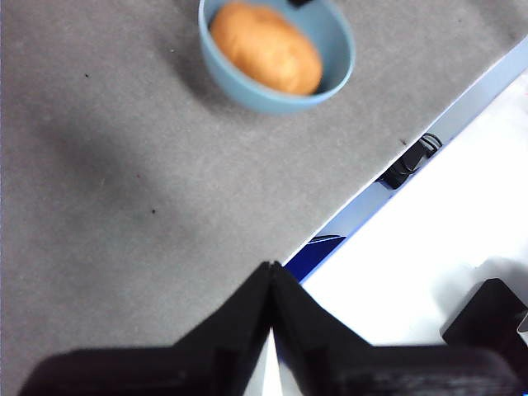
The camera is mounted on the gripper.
To be level with the blue bowl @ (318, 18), the gripper must still advance 28.0 centimeters.
Measured against the claw, the blue bowl lies right.
